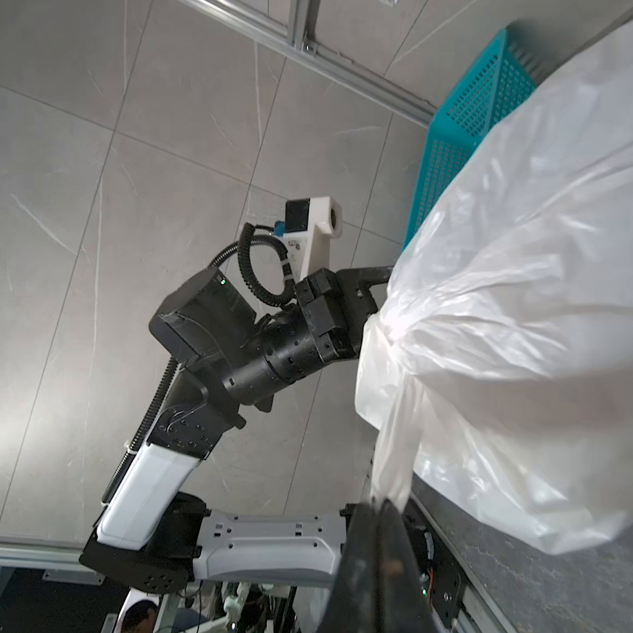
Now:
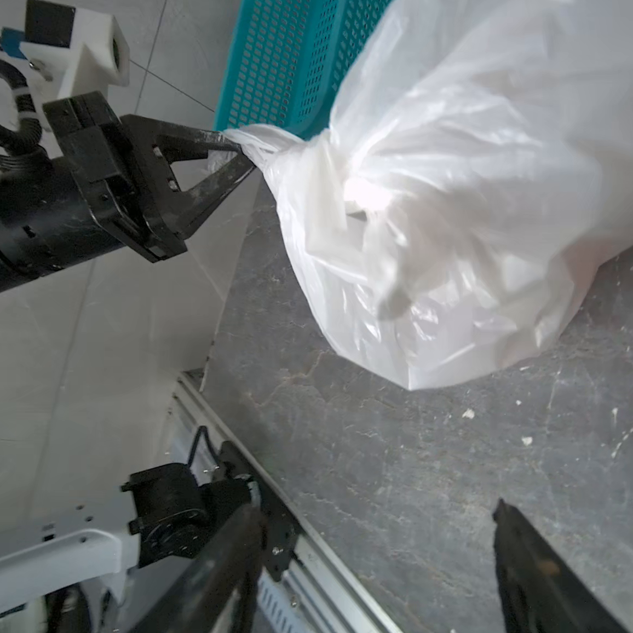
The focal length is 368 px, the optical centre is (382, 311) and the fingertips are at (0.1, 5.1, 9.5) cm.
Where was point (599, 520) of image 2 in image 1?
out of view
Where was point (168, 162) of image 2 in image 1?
[367, 294]
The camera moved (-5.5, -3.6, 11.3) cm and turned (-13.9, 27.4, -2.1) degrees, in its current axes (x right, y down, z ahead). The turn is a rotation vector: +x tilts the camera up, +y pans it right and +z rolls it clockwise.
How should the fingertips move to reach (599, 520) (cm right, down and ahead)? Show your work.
Same point in image 1: out of view, so can't triangulate
Estimated depth ≈ 25.3 cm
Right of the camera ≈ 14.9 cm
Down from the camera ≈ 13.4 cm
Offset = (right, down, depth) - fingertips = (14.9, 13.4, 25.3) - (0.1, 5.1, 9.5) = (14.8, 8.3, 15.8) cm
Would closing now pinch that exact spot? no
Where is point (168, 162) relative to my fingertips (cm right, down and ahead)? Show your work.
Same point in image 1: (367, 294)
Lens distortion: small, but non-square pixels can throw off triangulation
Estimated depth ≈ 24.1 cm
Right of the camera ≈ -14.0 cm
Down from the camera ≈ -9.0 cm
Offset = (right, down, depth) - fingertips = (-14.0, -9.0, 24.1) - (0.1, 5.1, 9.5) = (-14.1, -14.1, 14.6) cm
Would closing now pinch that exact spot? no
